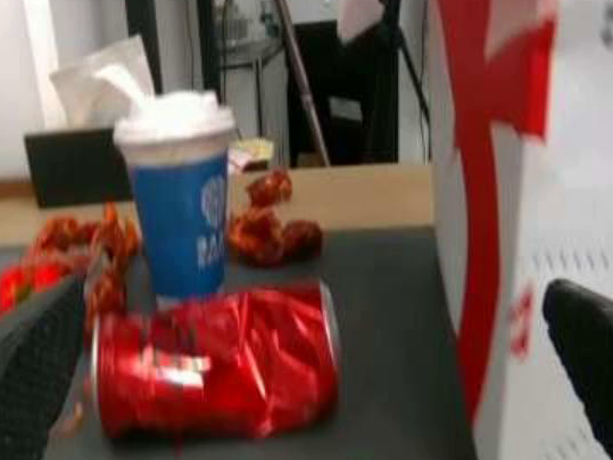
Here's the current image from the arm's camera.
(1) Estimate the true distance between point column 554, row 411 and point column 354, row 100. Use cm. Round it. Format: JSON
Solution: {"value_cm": 249}
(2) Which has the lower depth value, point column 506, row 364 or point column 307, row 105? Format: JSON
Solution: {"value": "point column 506, row 364"}
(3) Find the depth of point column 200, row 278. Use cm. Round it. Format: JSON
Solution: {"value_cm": 42}
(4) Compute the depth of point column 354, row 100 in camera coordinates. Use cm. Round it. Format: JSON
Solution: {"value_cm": 266}
